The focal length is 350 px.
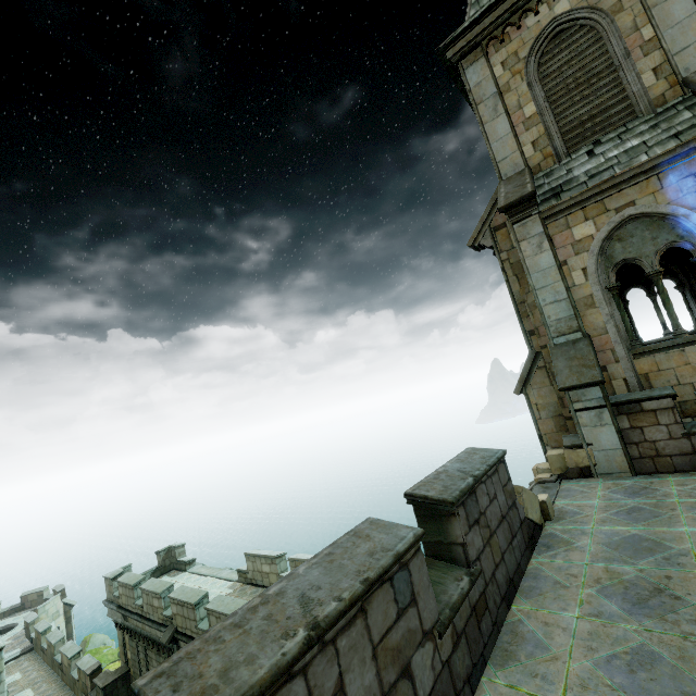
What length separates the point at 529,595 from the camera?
4.62 m

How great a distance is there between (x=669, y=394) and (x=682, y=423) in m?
0.64

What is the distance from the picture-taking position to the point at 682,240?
24.7 ft

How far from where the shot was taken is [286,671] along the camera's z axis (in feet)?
6.70

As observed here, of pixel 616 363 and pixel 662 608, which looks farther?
pixel 616 363

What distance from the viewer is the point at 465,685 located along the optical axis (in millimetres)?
3328

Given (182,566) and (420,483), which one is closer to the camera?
(420,483)

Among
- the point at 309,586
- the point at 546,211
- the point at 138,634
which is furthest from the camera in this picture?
the point at 138,634

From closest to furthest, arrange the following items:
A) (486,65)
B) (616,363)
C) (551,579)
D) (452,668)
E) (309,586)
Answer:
1. (309,586)
2. (452,668)
3. (551,579)
4. (616,363)
5. (486,65)

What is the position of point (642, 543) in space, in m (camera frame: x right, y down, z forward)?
(4.35, 2.89, 5.15)

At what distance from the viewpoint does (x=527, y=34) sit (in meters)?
9.95

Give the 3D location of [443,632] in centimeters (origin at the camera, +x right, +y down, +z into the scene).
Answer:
(88, 264, 323)

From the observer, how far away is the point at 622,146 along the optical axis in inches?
328

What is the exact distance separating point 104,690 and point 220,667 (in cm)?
2345

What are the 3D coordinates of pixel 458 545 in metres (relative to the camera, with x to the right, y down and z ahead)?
(1.32, 2.36, 4.16)

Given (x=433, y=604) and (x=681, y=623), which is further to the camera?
(x=681, y=623)

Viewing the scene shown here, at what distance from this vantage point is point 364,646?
2559mm

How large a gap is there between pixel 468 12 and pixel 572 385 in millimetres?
12443

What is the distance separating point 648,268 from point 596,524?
582cm

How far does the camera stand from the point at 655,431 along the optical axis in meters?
7.48

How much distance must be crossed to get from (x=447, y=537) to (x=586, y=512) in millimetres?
4076

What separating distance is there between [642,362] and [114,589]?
25.1m

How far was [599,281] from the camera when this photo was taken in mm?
8391
